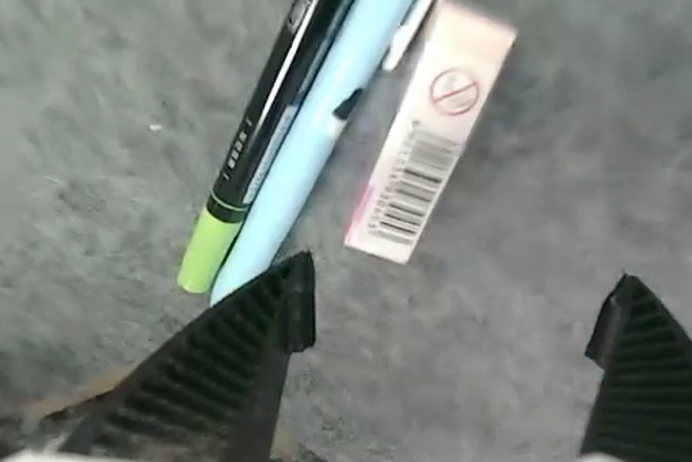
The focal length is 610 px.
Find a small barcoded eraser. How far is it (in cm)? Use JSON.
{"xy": [432, 143], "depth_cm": 12.8}
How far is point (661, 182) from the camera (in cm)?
14.7
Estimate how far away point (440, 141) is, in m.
0.128
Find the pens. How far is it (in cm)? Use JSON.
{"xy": [329, 69], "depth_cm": 12.9}
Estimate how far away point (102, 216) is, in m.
0.159
